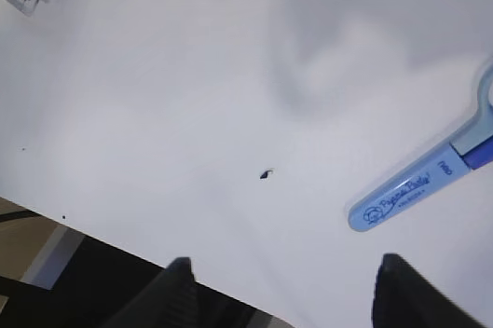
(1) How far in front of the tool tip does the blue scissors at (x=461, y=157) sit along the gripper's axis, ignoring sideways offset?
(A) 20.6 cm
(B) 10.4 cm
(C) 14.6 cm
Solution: (B) 10.4 cm
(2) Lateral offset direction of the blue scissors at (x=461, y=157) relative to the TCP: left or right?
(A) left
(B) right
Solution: (B) right
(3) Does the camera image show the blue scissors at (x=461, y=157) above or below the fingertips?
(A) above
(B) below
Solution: (A) above
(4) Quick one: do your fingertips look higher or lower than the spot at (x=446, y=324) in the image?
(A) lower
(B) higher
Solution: (B) higher
